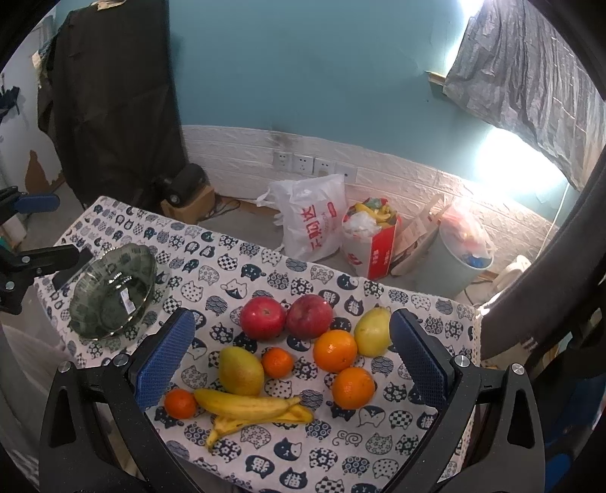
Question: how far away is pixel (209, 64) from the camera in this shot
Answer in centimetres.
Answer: 67.0 cm

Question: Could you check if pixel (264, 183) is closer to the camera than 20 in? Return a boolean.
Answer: false

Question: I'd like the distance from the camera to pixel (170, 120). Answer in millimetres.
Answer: 856 mm

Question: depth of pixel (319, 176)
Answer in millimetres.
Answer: 881 mm

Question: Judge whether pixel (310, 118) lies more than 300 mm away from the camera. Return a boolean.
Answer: true

